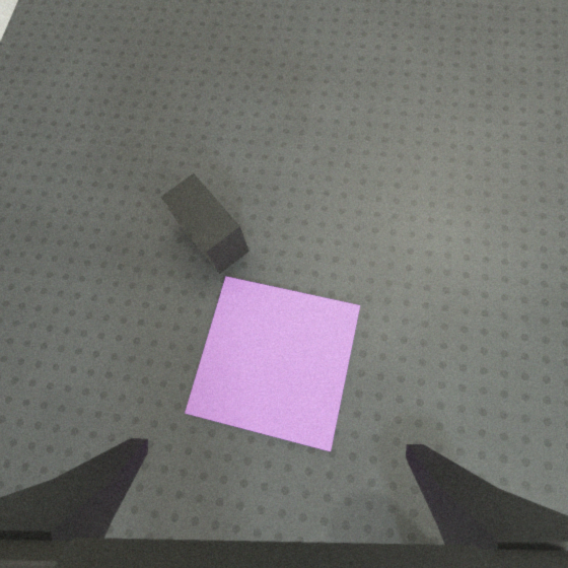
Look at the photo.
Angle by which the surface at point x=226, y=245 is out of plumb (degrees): 0 deg
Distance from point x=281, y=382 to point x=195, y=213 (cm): 13.3 centimetres
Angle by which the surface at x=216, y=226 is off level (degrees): 0 deg
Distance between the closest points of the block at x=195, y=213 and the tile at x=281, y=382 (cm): 0.6 centimetres
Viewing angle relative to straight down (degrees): 18 deg
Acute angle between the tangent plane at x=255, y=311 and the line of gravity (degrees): 90 deg
